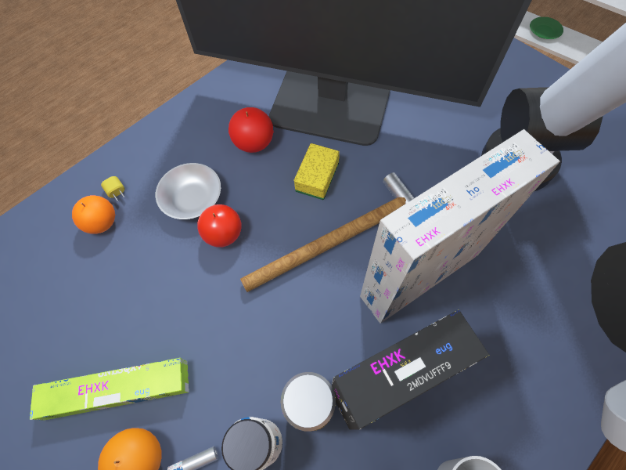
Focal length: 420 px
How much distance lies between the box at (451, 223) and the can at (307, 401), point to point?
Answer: Approx. 26.5 centimetres
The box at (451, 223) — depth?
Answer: Approx. 42.1 centimetres
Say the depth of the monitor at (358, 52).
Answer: Approx. 70.6 centimetres
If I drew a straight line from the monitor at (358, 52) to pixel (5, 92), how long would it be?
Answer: Approx. 200.2 centimetres
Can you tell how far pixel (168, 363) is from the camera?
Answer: Approx. 59.9 centimetres
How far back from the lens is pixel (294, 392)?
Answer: Approx. 49.7 centimetres
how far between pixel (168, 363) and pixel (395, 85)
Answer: Approx. 59.6 centimetres
